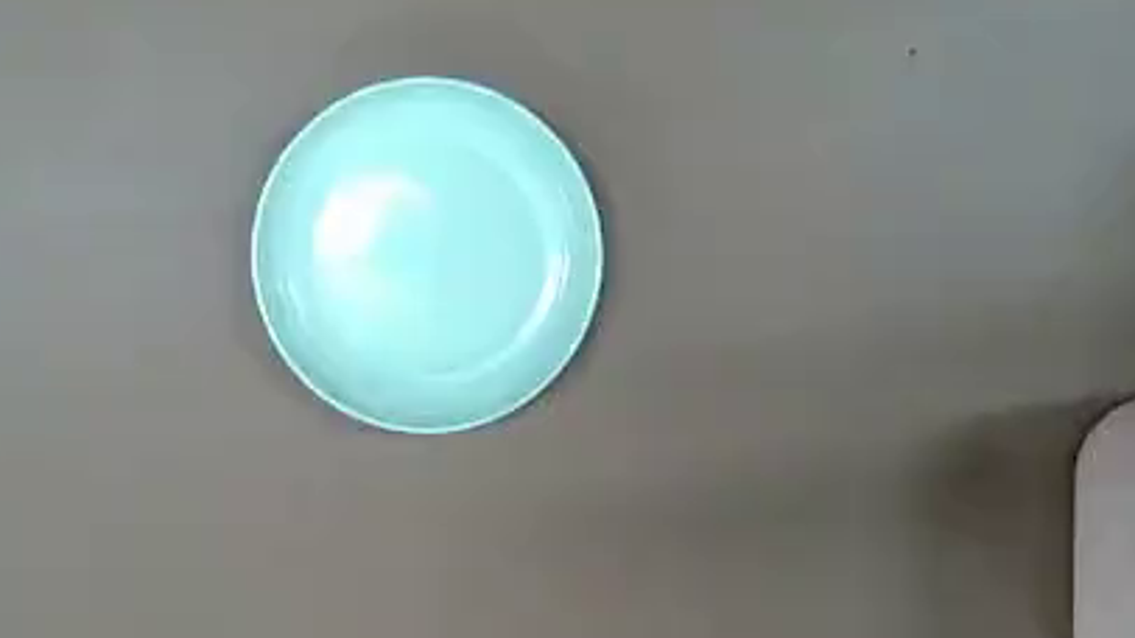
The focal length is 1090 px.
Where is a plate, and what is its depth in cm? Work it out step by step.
Position in the image: (426, 250)
Edges: (427, 79), (427, 432)
Apparent span = 432 - 79 = 353 px
Real span ≈ 19.9 cm
Depth = focal length × real span / apparent span = 1090 × 19.9 / 353 = 61.4 cm
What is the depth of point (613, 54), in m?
0.623
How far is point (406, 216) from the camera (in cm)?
63.2
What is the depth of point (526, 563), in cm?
67.4
